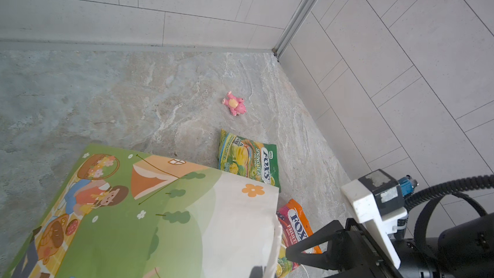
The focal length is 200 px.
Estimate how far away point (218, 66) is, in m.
0.58
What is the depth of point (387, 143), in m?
0.64
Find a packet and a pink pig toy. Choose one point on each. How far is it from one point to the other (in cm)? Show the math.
Packet: at (246, 157), depth ≈ 48.3 cm
Pink pig toy: at (235, 103), depth ≈ 52.8 cm
Offset in the image plane ≈ 14.3 cm
Depth offset = 52.8 − 48.3 = 4.5 cm
Distance = √(offset in the image plane² + depth offset²) = √(14.3² + 4.5²) = 15.0 cm
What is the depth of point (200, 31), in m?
0.56
